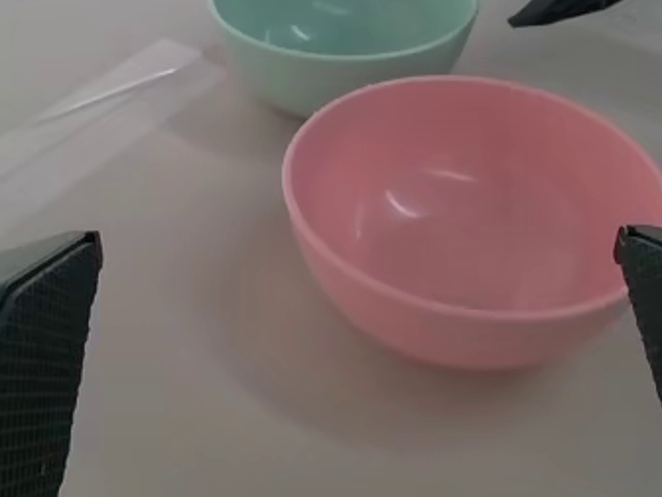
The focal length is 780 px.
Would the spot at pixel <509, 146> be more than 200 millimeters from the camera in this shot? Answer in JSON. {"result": true}
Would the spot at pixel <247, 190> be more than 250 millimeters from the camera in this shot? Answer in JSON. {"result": true}
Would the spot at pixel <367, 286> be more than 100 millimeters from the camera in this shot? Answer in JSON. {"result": true}
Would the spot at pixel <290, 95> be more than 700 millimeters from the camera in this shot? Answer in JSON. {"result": false}
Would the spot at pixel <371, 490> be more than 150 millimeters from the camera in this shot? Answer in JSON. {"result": true}
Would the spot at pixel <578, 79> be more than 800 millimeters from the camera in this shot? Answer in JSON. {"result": false}
